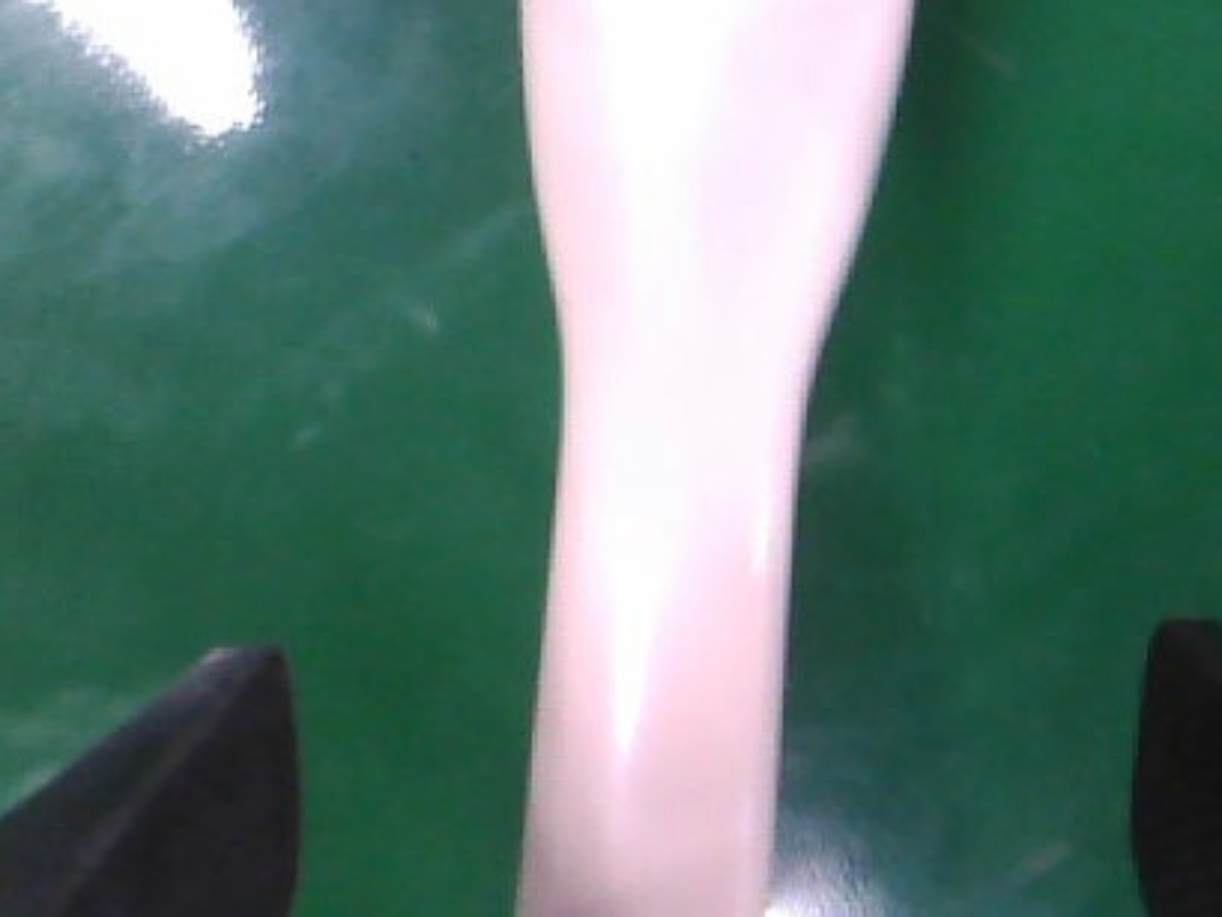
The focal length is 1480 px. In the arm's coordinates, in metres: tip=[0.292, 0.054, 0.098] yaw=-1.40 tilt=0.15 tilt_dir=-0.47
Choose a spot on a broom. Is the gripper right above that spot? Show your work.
Broom: pixel (682, 449)
Going straight down, the gripper lands at: (688, 610)
Offset right in the image ≈ 0.000 m
Offset up in the image ≈ 0.016 m
Image right, in the arm's axes = (cos(yaw), sin(yaw)) = (cos(-1.40), sin(-1.40)) = (0.170, -0.985)
Image up, in the arm's axes = (-sin(yaw), cos(yaw)) = (0.985, 0.170)
Move = offset right * image right + offset up * image up = 0.000 * (0.170, -0.985) + 0.016 * (0.985, 0.170) = (0.016, 0.003) m
Goal = tip + move = (0.292, 0.054) + (0.016, 0.003) = (0.308, 0.057) m
Length of the move = sqrt(0.016^2 + 0.003^2) = 0.016 m
Lined up (within 0.02 m)? 0.016 < 0.02, so yes
